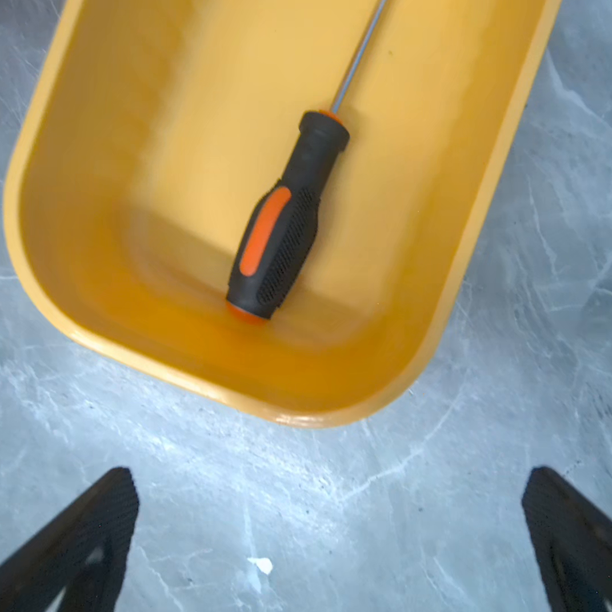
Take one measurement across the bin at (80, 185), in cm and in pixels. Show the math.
True span ≈ 16.7 cm
Edge pixels: (51, 45), (490, 201)
Span in pixels = sqrt((490 - 51)^2 + (201 - 45)^2) = 466 px
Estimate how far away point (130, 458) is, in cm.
20.6
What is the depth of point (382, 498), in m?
0.206
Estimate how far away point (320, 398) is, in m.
0.151
